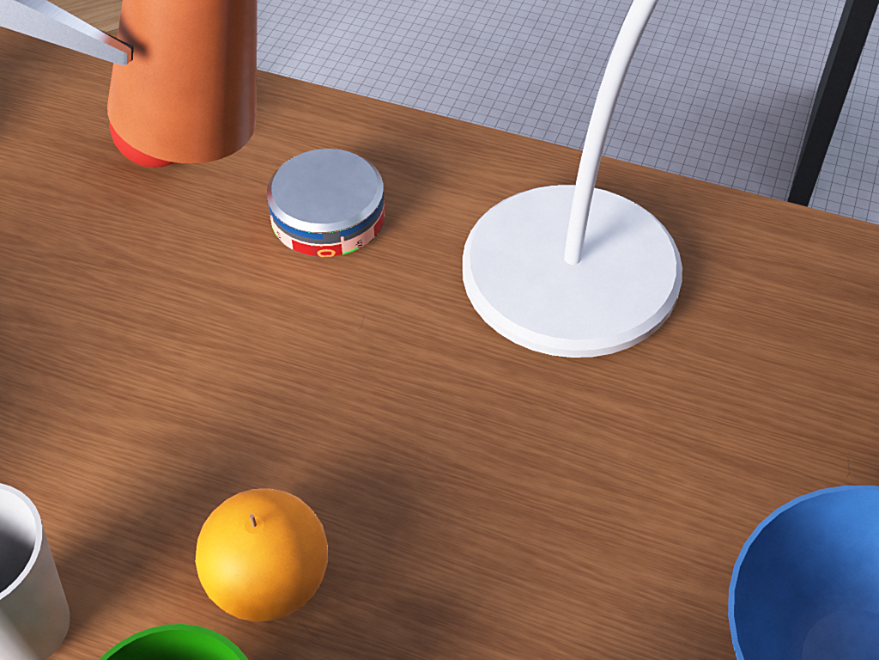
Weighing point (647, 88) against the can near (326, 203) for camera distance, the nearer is the can near (326, 203).
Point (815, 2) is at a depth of 225.2 cm.
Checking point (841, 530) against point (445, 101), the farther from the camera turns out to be point (445, 101).
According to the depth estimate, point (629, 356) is 77.8 cm from the camera.
